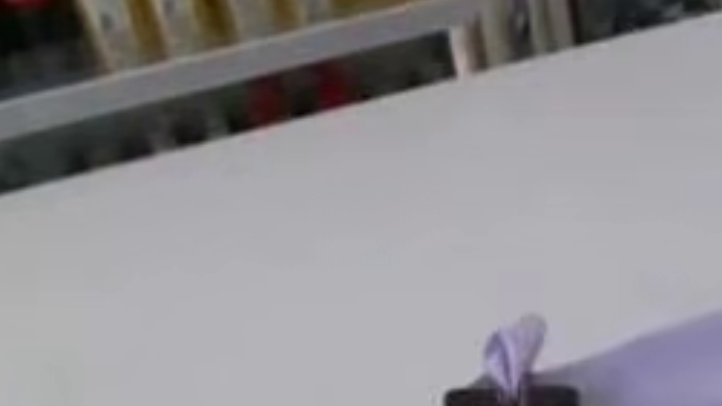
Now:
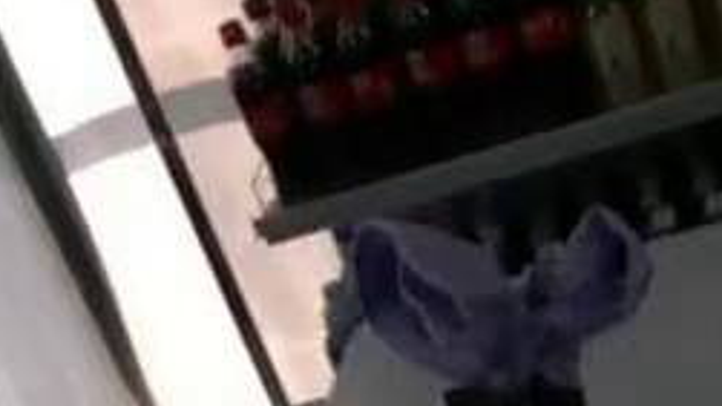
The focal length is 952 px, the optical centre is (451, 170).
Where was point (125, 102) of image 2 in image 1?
out of view
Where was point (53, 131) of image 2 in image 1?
out of view
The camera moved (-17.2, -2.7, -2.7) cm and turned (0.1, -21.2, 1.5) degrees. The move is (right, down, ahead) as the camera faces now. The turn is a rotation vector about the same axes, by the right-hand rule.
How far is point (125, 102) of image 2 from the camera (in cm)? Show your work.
Same point in image 1: out of view, so can't triangulate
Estimated depth ≈ 190.0 cm
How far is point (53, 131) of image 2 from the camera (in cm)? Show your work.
Same point in image 1: out of view, so can't triangulate
Estimated depth ≈ 194.4 cm
